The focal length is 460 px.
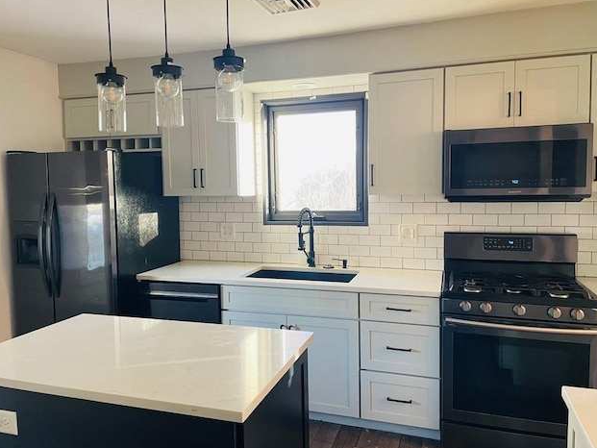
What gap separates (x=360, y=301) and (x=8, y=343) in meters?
1.71

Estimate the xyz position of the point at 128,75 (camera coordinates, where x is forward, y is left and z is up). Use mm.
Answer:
(3358, 1245, 1086)

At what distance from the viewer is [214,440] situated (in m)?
1.28

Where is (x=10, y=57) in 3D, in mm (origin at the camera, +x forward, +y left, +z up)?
(3152, 1981, 1146)

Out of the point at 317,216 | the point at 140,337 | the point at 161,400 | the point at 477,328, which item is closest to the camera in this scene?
the point at 161,400

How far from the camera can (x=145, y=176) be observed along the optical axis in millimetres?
3216

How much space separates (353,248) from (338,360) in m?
0.86

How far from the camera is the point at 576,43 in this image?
2455mm

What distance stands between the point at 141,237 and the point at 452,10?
2.40 m

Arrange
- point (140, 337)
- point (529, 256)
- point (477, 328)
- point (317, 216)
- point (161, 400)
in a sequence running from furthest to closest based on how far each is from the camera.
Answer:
point (317, 216) > point (529, 256) > point (477, 328) > point (140, 337) > point (161, 400)

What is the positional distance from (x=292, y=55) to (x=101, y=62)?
4.93ft

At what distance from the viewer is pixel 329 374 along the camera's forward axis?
2754mm

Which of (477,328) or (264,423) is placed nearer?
(264,423)

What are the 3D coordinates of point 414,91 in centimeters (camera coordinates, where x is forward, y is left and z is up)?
(274, -69, 79)

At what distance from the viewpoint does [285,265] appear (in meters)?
3.40

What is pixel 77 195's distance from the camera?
2946 millimetres

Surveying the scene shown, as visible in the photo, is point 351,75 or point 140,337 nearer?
point 140,337

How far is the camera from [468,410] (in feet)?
8.01

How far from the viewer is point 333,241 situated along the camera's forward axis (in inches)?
131

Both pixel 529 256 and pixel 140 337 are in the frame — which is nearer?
pixel 140 337

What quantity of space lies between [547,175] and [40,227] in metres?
3.08

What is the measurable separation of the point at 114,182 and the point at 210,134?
0.73m

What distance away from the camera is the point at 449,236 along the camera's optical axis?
9.79 ft
